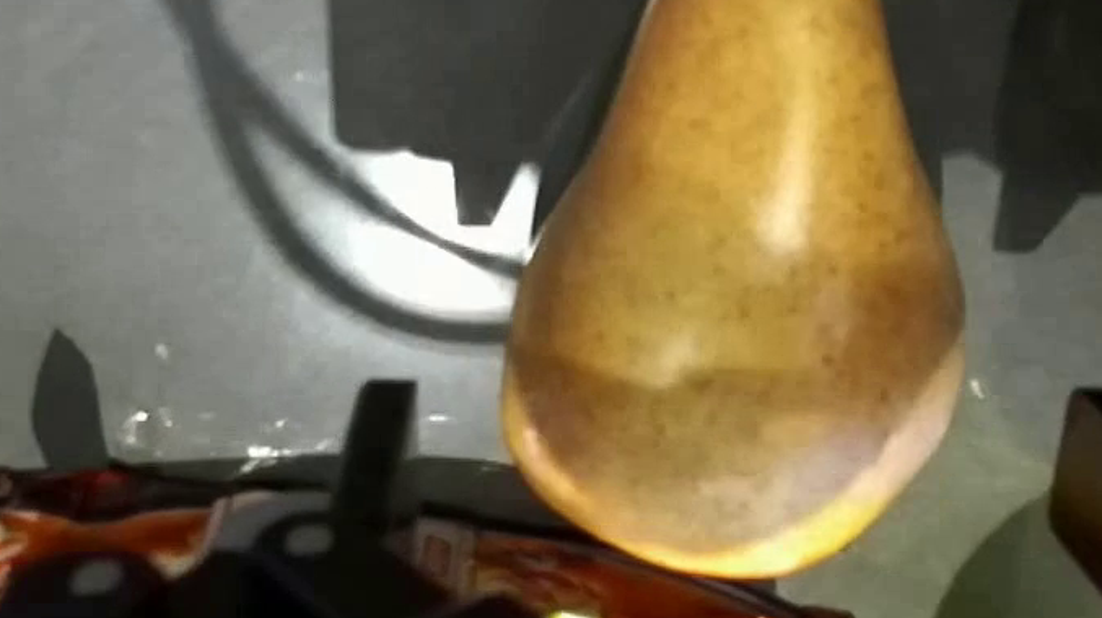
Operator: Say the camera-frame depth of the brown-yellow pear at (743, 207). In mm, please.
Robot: I'd estimate 158 mm.
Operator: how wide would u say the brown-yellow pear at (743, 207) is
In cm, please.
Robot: Approximately 5.9 cm.
